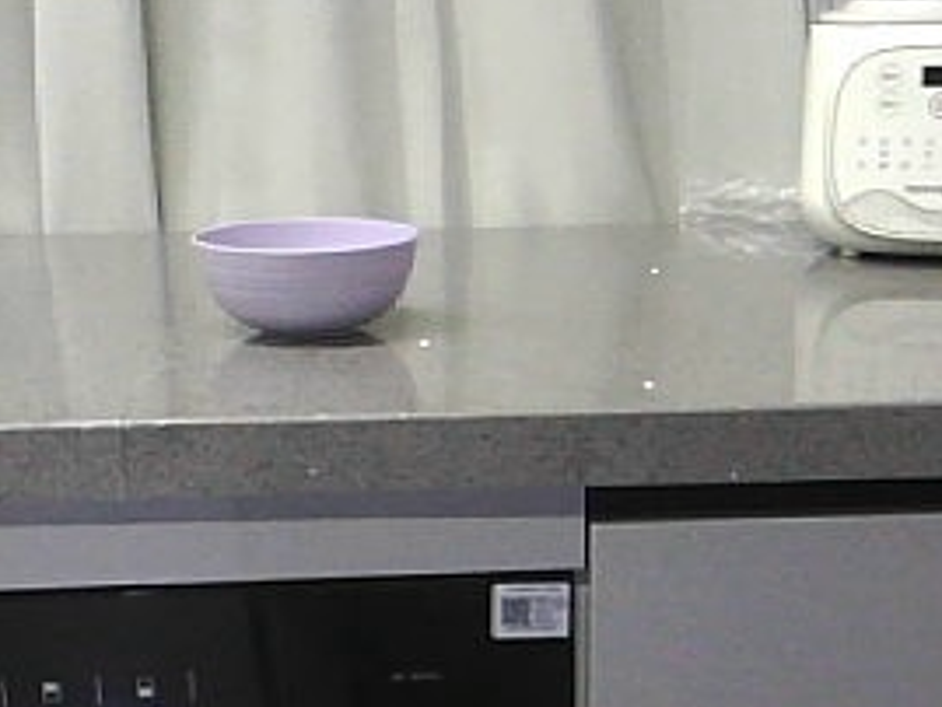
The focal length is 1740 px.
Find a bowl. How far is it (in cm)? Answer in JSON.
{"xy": [309, 278], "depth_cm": 96.6}
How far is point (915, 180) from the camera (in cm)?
120.2
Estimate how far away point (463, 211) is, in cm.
146.6
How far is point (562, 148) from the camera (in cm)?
145.0
